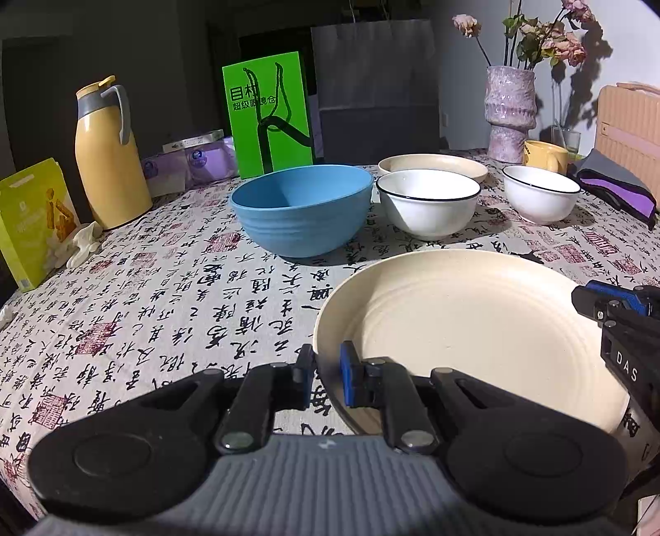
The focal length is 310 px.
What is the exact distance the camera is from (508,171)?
372 mm

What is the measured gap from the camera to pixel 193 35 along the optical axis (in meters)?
2.256

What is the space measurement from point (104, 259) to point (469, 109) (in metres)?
1.866

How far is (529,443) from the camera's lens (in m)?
0.048

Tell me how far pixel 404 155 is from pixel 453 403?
604 millimetres

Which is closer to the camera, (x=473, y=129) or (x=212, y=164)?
(x=212, y=164)

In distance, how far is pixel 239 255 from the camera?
0.352 metres

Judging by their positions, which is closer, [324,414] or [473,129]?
[324,414]

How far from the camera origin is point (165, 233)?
45.3 centimetres

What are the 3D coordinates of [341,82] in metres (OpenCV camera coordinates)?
(0.028, -0.412, 0.570)

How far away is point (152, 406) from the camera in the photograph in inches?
2.60

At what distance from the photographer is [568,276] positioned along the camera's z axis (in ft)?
0.802

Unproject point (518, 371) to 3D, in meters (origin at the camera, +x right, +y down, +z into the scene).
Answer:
(0.121, 0.062, 0.162)

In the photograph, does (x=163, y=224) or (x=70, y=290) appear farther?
(x=163, y=224)

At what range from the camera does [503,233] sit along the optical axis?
318mm

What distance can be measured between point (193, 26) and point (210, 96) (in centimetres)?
91.5

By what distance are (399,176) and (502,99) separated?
47.8cm

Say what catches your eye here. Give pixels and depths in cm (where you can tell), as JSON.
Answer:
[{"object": "smaller round cream plate", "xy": [433, 165]}, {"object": "calligraphy-print tablecloth", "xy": [165, 297], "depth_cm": 29.2}, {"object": "large round cream plate", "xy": [474, 330], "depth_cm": 19.6}]
